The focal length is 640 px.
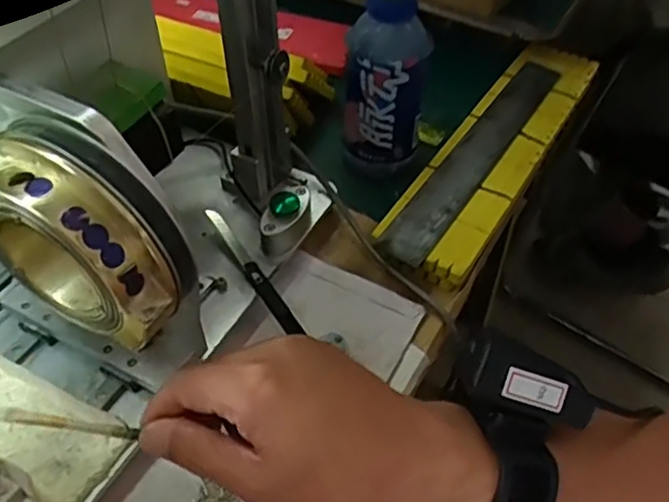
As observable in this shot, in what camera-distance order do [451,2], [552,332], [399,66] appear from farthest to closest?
[552,332], [451,2], [399,66]

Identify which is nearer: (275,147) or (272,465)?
(272,465)

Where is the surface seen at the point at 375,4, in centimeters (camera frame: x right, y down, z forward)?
(3.1, -18.6, 48.1)

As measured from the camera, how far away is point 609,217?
1178 millimetres

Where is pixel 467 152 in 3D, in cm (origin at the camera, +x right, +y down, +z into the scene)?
(11.5, -8.5, 55.0)

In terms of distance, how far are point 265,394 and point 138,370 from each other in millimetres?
136

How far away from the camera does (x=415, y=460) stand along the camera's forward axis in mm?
307

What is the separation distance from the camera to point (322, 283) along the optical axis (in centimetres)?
48.9

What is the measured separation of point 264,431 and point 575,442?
0.164m

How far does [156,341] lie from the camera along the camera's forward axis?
1.365 feet

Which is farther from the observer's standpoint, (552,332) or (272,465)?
(552,332)

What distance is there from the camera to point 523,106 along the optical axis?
59.7 cm

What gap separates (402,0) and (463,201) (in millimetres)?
162

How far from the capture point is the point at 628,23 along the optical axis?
82.0cm

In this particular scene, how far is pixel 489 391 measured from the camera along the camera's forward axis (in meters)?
0.321

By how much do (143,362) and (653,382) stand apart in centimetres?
101.5

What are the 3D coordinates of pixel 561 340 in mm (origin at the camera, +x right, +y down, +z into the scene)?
(435, 171, 1205)

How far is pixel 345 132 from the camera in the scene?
1.843 ft

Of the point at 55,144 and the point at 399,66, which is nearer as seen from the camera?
the point at 55,144

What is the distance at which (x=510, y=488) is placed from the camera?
0.309 metres

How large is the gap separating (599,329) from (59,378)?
3.864ft

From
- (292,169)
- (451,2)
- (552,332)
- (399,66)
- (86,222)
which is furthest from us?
(552,332)

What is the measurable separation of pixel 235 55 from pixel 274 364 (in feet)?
0.758
